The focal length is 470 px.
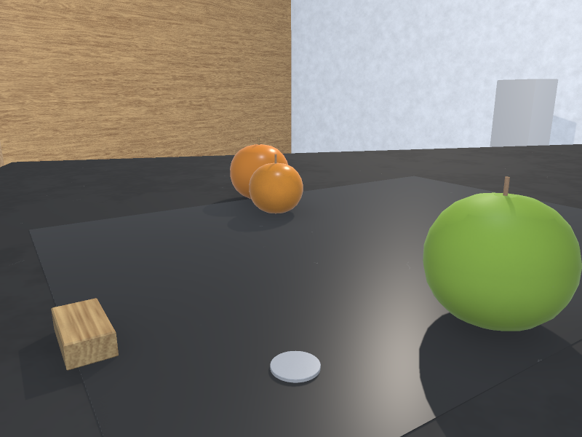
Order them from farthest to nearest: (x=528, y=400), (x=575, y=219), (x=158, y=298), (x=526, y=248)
(x=575, y=219) > (x=158, y=298) > (x=526, y=248) > (x=528, y=400)

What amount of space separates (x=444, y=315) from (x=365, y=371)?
0.267 feet

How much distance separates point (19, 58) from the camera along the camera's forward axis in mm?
2350

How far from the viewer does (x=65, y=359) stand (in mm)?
228

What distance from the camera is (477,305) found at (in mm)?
243

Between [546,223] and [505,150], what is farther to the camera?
[505,150]

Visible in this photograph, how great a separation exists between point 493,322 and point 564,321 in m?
0.066

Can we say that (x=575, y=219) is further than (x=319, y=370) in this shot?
Yes

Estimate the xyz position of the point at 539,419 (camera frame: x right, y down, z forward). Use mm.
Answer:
(104, 84, 197)

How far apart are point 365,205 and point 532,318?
0.328 m

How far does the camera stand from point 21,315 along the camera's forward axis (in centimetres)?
28.9

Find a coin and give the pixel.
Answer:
(295, 366)

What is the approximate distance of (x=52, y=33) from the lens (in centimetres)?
245.5

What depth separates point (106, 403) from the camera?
207 mm

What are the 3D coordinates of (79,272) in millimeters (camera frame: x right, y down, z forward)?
(-160, 41, 356)

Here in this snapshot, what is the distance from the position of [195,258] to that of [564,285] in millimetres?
261

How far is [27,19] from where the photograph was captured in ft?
7.712

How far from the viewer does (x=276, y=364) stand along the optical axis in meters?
0.232

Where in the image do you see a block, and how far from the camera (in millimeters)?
(84, 333), 237 millimeters
